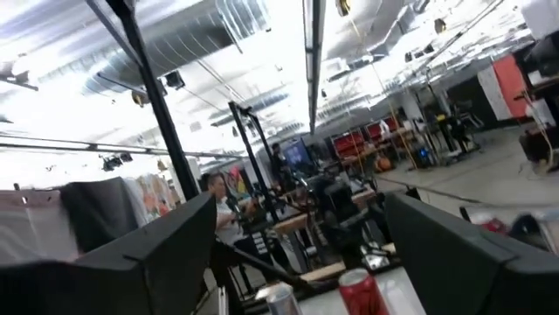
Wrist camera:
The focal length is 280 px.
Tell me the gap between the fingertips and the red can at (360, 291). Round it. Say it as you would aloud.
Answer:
forty-three centimetres
